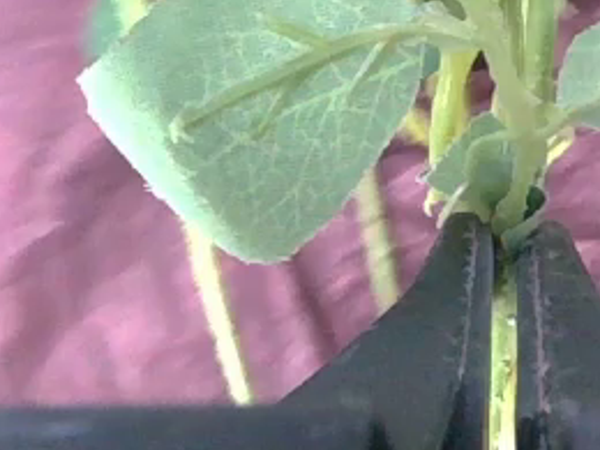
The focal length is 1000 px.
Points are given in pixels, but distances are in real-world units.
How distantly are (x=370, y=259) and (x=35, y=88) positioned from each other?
4.65 inches

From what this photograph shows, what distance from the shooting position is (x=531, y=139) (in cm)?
13.1

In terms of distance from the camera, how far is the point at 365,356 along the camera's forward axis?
9.4 centimetres

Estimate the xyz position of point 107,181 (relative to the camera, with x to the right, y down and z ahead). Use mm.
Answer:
(-58, -15, 332)

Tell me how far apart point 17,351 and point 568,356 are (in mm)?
293

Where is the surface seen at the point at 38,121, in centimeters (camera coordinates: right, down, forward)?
(-7.9, -3.3, 33.4)

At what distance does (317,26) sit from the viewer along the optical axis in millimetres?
123

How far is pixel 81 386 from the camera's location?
1.162 ft

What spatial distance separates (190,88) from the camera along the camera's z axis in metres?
0.116

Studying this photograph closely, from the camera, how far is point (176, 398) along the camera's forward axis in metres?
0.344

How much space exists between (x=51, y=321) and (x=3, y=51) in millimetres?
88

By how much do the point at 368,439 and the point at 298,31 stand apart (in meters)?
0.086

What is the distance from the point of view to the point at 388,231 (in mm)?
299

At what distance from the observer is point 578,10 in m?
0.250

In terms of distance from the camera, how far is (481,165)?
5.27 inches

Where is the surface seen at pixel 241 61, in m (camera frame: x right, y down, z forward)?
(-0.006, -0.019, 0.118)
